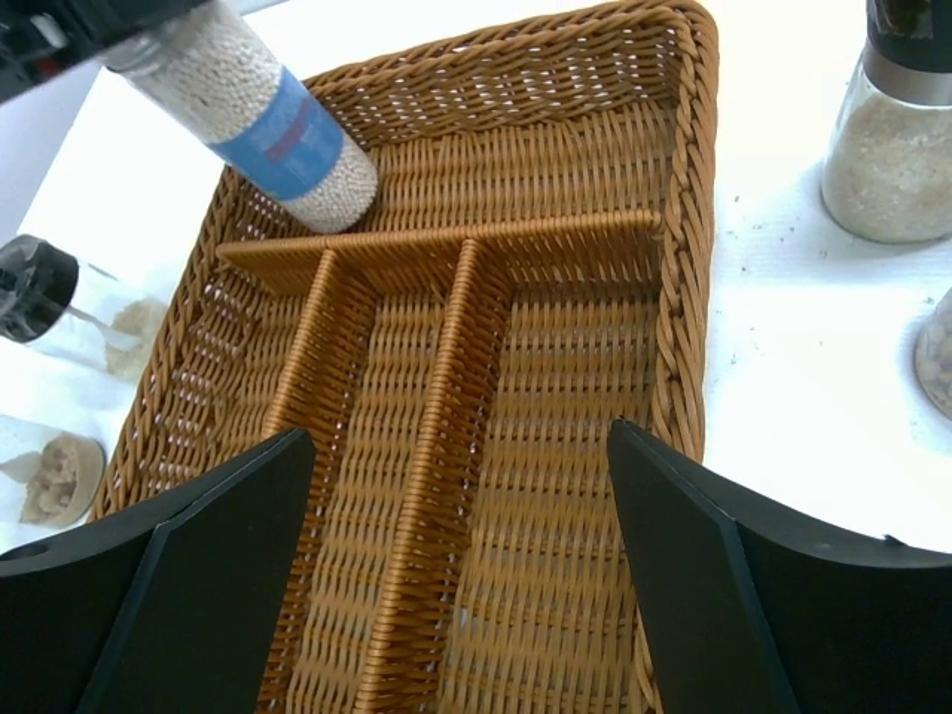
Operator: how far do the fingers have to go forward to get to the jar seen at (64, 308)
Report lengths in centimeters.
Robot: That'd be 16.6 centimeters.
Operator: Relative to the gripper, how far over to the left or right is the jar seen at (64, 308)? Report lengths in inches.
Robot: Close to 9.4 inches left.
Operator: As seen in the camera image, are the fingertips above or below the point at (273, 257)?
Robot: The fingertips appear below the point at (273, 257) in the camera image.
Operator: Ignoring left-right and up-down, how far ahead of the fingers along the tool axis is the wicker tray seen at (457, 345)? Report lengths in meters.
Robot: I'd say 0.089 meters.
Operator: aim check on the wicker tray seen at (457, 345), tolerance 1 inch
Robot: No
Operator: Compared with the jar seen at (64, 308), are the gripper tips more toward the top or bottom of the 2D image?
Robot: The gripper tips are nearer the bottom of the 2D image than the jar seen at (64, 308).
